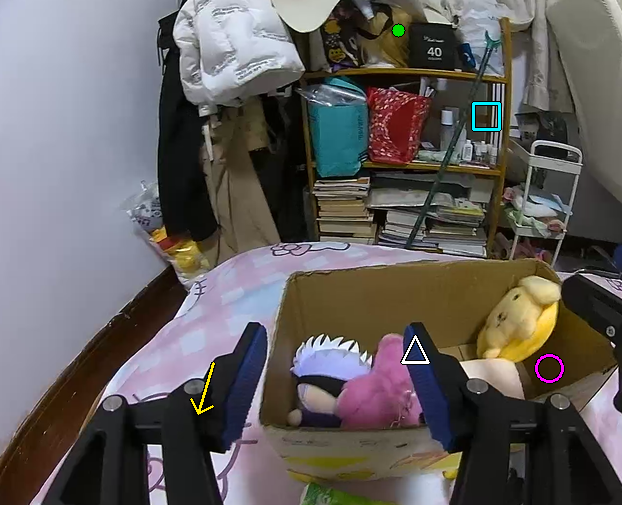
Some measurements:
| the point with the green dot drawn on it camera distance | 72.8cm |
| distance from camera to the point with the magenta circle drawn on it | 19.2cm |
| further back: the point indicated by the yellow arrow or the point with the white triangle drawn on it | The point with the white triangle drawn on it |
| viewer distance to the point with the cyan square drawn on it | 92.8cm |
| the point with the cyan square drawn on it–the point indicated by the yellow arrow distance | 126.3cm |
